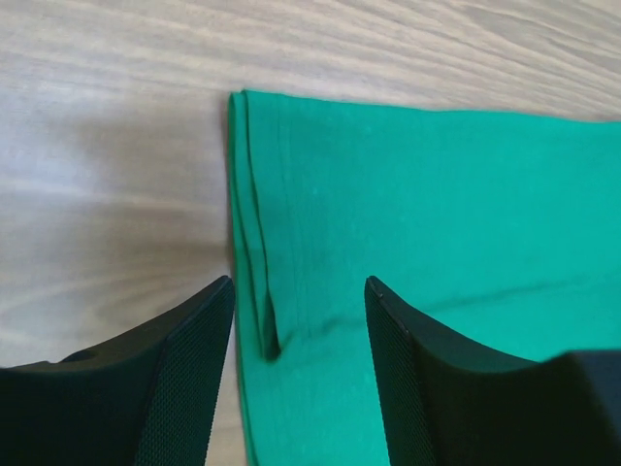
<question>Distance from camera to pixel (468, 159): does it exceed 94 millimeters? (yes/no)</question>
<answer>yes</answer>
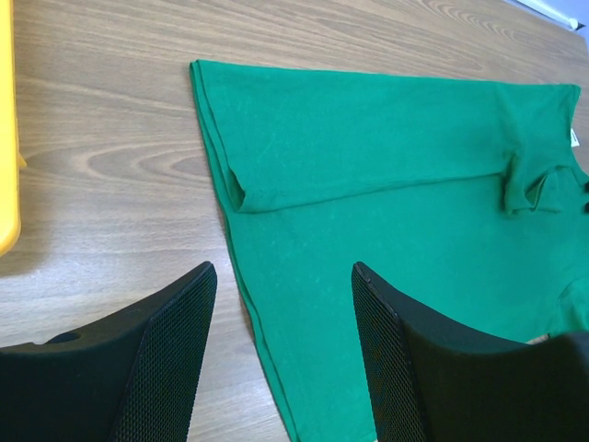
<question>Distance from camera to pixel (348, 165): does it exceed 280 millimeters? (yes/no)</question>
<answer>yes</answer>
